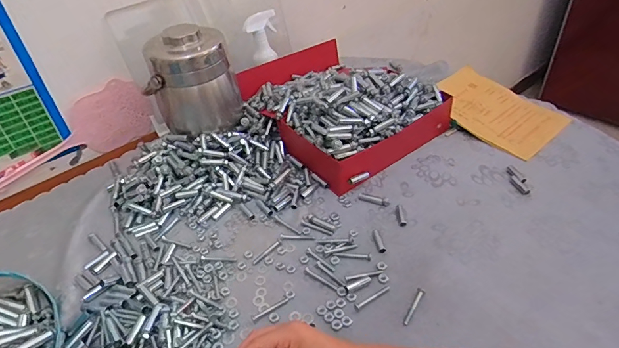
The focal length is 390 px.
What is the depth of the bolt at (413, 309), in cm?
51.1
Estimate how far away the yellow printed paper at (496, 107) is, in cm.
82.3
